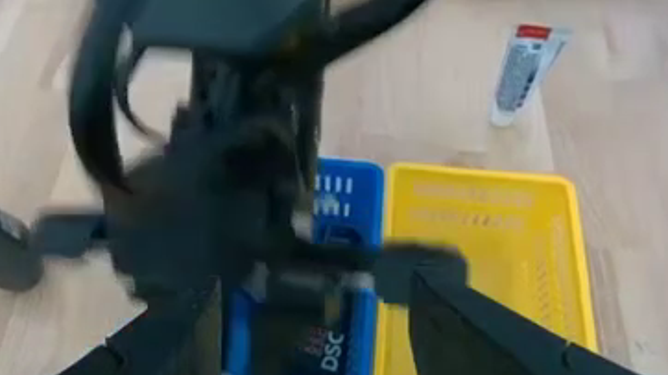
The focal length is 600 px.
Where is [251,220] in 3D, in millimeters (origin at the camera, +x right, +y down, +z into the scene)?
(-25, 10, 175)

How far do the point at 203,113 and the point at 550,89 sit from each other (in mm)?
357

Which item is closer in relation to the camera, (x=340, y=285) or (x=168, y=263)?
(x=168, y=263)

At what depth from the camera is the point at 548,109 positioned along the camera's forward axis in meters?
0.488

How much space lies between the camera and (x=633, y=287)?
41.2 cm

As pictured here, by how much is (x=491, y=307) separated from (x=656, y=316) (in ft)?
1.189

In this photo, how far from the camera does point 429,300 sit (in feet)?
0.321

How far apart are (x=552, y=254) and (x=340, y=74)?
0.717 feet

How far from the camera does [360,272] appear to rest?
0.728ft

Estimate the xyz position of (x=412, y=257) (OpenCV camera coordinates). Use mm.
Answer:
(27, 25, 218)

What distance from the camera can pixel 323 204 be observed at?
407 mm

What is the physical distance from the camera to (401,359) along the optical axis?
14.75 inches

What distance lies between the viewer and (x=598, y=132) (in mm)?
478

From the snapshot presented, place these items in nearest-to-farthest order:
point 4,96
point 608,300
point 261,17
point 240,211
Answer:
point 261,17 < point 240,211 < point 608,300 < point 4,96

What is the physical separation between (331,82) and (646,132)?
24.0 cm

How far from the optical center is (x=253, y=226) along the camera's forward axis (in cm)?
17.5

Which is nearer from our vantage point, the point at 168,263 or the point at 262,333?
the point at 168,263

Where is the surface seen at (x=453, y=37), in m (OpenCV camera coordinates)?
(0.099, -0.128, 0.527)

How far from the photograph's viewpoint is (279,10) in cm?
15.2

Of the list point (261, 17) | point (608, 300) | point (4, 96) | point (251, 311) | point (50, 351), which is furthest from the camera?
point (4, 96)

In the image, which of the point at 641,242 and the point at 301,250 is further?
the point at 641,242

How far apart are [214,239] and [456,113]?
34.2 centimetres

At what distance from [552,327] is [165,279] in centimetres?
26.5
